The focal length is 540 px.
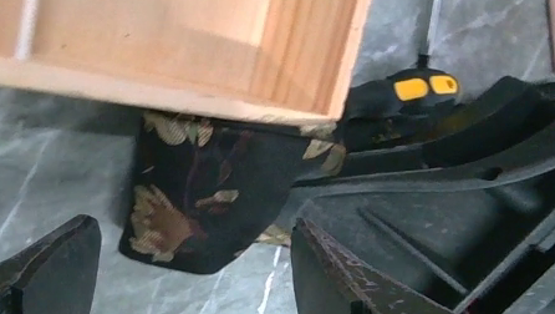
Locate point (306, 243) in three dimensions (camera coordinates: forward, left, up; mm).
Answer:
(123, -6, -20)

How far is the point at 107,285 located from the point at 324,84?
0.114 m

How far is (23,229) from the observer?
17.7 centimetres

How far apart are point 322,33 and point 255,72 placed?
0.036m

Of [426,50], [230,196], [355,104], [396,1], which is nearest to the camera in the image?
[230,196]

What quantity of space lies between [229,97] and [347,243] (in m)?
0.082

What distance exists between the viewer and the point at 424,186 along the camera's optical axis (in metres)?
0.203

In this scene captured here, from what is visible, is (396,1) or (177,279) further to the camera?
(396,1)

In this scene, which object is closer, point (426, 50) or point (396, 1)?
point (396, 1)

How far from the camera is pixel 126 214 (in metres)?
0.203

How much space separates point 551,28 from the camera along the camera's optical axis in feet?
1.271

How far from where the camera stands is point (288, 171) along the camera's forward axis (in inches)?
7.40

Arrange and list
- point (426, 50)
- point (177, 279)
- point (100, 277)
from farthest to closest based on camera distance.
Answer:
point (426, 50) → point (177, 279) → point (100, 277)

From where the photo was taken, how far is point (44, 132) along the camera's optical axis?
17.4 centimetres

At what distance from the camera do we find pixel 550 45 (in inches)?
15.73

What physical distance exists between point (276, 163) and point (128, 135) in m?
0.057

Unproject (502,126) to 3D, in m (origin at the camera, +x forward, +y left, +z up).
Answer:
(0.233, -0.092, 0.013)

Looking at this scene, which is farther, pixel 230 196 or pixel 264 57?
pixel 264 57

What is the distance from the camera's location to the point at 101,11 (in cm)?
17.3

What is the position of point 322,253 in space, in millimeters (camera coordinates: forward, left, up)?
(113, -9, -20)

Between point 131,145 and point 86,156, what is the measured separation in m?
0.018

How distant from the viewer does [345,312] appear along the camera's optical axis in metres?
0.088

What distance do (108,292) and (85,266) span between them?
0.088 metres
